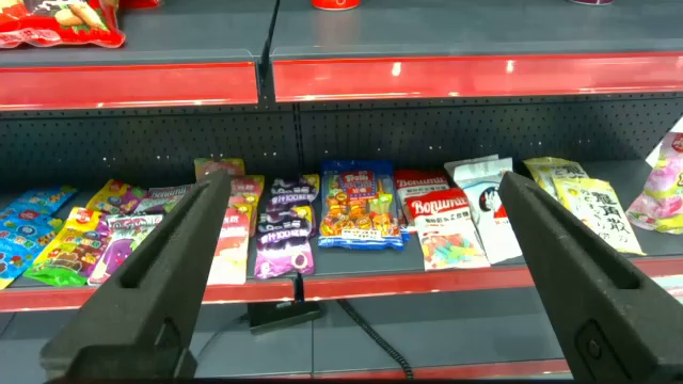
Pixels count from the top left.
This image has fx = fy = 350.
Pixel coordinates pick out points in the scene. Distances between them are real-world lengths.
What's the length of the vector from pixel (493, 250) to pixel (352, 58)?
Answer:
48.9 cm
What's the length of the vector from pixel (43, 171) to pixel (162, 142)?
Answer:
29.3 cm
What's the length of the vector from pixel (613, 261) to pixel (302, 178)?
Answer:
71.1 cm
